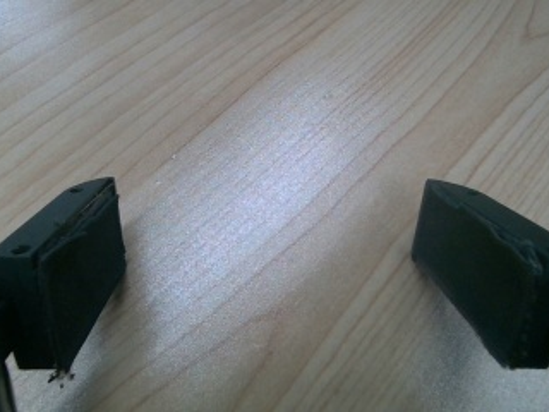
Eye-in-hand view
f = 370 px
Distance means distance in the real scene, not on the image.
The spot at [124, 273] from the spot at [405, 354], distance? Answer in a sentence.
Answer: From the spot at [124, 273] to the spot at [405, 354] it is 0.076 metres.
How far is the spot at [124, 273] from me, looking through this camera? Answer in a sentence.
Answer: The camera's distance to the spot at [124, 273] comes out to 0.097 metres.
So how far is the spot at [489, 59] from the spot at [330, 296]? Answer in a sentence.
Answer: Measured point to point, the spot at [489, 59] and the spot at [330, 296] are 0.110 metres apart.
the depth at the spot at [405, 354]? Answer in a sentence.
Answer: Relative to the camera, the spot at [405, 354] sits at a depth of 0.096 metres.
